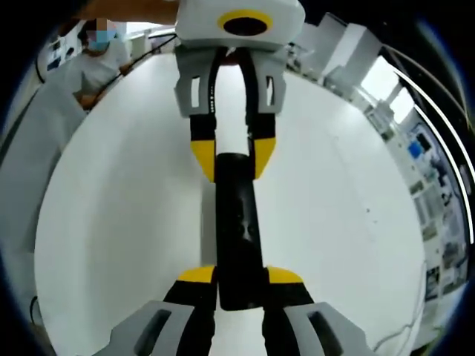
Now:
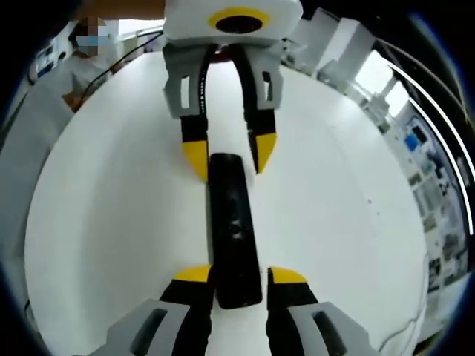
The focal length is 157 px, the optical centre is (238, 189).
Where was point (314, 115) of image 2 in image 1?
[317, 121]
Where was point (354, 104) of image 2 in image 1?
[358, 111]
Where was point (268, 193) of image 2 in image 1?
[268, 196]
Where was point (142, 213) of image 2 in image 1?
[148, 209]
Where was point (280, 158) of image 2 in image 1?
[282, 163]
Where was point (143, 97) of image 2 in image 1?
[151, 98]
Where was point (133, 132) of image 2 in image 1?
[142, 132]
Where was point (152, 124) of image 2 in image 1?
[160, 125]
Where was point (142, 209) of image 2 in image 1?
[148, 206]
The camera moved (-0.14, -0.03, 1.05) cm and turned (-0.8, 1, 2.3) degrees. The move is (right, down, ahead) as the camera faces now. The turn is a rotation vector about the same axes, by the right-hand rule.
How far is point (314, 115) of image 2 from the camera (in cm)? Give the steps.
Same point in image 1: (317, 121)
Lens distortion: too large to triangulate
Estimated depth ≈ 33.0 cm
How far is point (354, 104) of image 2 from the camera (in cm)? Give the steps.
Same point in image 1: (358, 111)
Lens distortion: too large to triangulate
Estimated depth ≈ 61.4 cm
